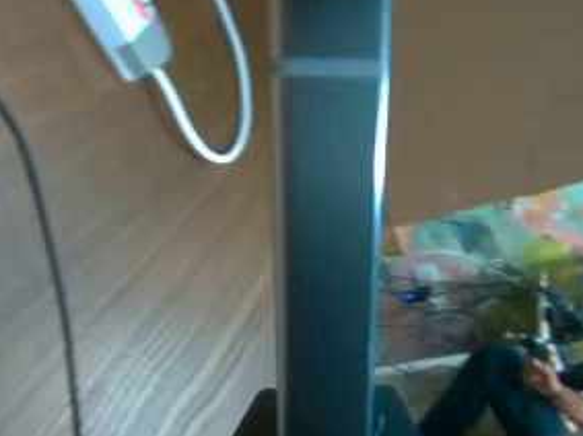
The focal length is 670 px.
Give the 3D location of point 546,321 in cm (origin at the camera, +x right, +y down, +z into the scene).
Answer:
(85.9, 34.8, 221.4)

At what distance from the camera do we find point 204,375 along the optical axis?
54.2 cm

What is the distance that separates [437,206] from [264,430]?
0.937m

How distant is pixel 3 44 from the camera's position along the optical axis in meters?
0.424

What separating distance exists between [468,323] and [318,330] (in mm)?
2683

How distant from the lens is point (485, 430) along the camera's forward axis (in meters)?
1.803

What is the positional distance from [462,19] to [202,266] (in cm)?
48.6

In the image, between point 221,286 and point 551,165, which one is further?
point 551,165

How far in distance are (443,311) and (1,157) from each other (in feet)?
7.866

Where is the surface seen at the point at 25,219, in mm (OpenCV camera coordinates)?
(-161, 0, 415)

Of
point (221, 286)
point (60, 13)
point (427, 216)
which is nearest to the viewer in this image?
point (60, 13)

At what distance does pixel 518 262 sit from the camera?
2.535 metres

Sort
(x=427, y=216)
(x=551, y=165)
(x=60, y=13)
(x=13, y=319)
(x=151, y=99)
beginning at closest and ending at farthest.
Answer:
(x=13, y=319) < (x=60, y=13) < (x=151, y=99) < (x=551, y=165) < (x=427, y=216)

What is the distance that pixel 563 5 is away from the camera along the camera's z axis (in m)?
0.781

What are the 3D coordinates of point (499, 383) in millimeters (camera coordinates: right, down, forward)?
(548, 434, 1744)

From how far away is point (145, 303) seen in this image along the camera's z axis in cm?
49.6

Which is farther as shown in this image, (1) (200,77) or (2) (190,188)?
(1) (200,77)

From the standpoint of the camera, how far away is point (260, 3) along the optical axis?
76.6 centimetres

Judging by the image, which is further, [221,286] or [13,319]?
[221,286]

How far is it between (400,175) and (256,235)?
38.5 centimetres

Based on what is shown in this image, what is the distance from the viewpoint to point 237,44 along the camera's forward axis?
69.2 centimetres

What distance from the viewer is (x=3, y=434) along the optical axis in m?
0.375

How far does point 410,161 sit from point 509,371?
1.019 metres
